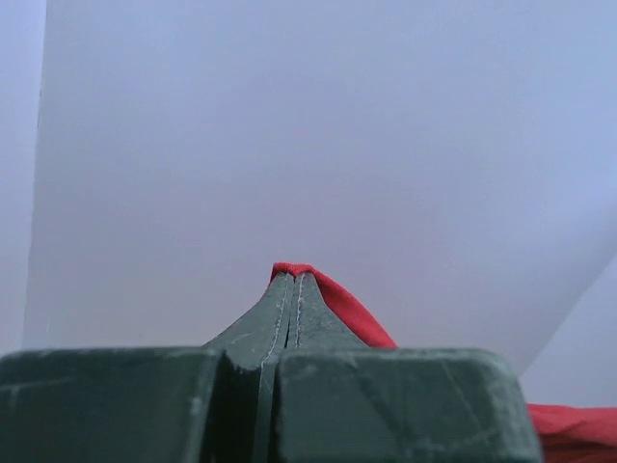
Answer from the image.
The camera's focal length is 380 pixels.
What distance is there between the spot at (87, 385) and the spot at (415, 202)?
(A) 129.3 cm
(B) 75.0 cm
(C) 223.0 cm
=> (B) 75.0 cm
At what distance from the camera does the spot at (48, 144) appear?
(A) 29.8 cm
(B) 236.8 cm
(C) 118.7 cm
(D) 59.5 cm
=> (D) 59.5 cm
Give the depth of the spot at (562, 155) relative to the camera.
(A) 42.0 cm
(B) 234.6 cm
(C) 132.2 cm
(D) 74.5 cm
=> (D) 74.5 cm
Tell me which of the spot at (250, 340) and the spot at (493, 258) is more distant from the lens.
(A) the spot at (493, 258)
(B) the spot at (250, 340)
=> (A) the spot at (493, 258)
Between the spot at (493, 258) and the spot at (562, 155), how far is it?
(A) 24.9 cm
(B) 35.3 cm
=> (A) 24.9 cm
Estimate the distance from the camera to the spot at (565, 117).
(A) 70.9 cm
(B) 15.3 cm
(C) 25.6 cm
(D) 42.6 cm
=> (A) 70.9 cm
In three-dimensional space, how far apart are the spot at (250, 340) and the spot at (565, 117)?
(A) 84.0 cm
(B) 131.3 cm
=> (A) 84.0 cm
